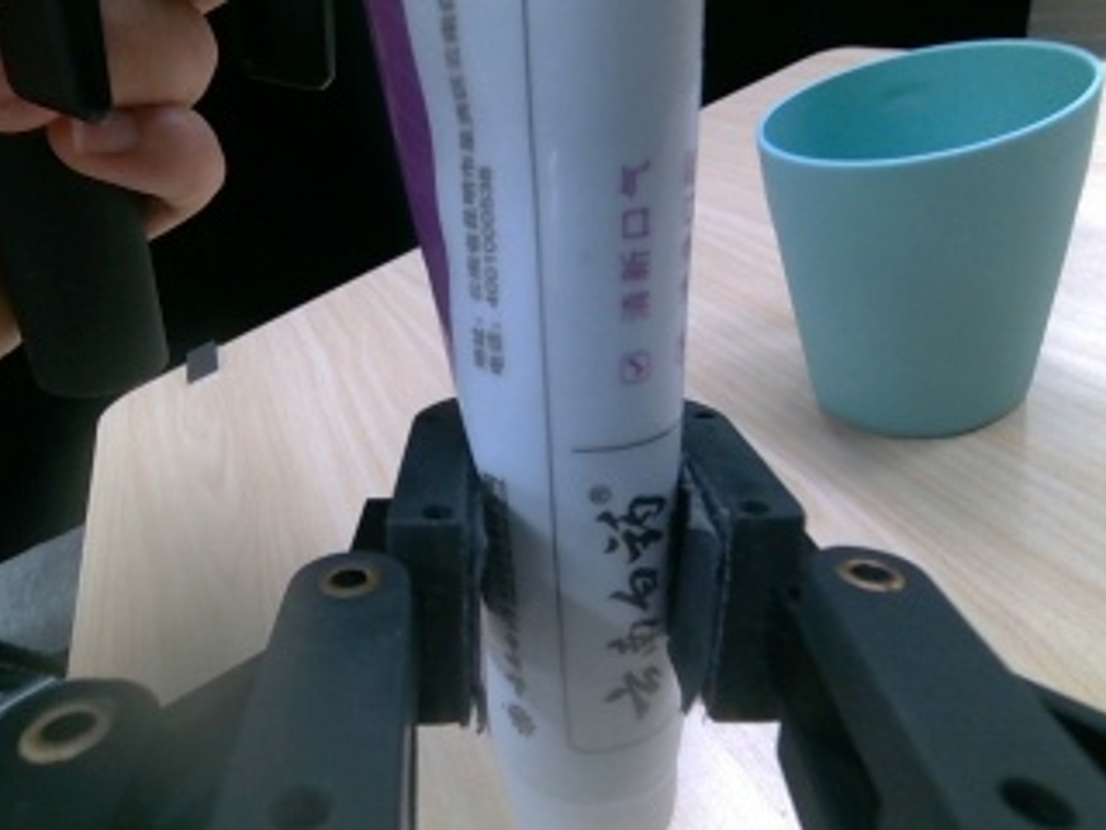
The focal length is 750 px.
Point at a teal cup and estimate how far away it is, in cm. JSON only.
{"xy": [893, 181], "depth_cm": 19.2}
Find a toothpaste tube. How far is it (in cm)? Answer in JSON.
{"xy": [540, 91], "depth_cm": 6.2}
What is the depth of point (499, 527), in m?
0.09
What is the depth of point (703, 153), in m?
0.50
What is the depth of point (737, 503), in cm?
7.7
